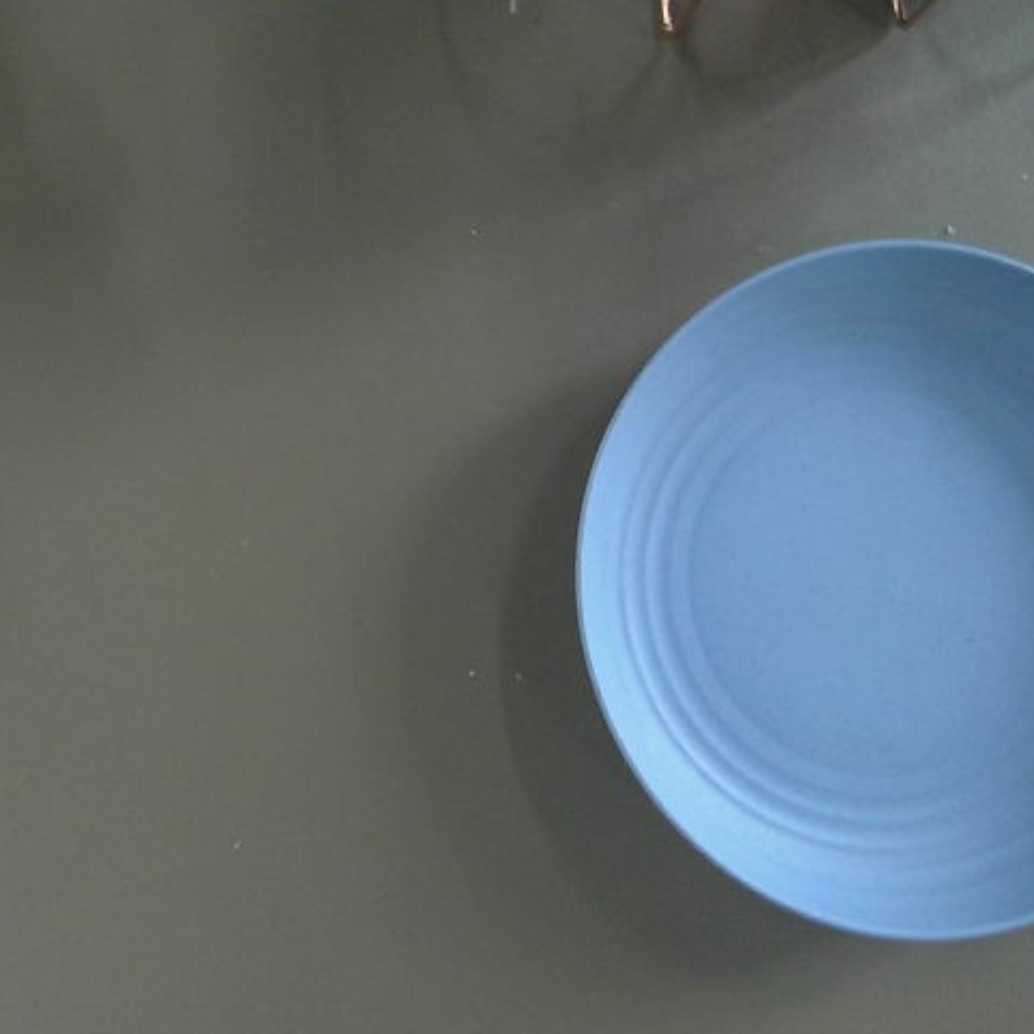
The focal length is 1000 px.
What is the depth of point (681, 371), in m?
0.33
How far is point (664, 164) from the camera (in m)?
0.34
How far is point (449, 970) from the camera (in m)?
0.32
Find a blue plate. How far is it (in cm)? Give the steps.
Pixel: (854, 584)
Edges: (832, 248), (832, 925)
Apparent span = 925 − 248 = 677 px
Physical span ≈ 21.2 cm
Distance = focal length × physical span / apparent span = 1000 × 21.2 / 677 = 31.3 cm
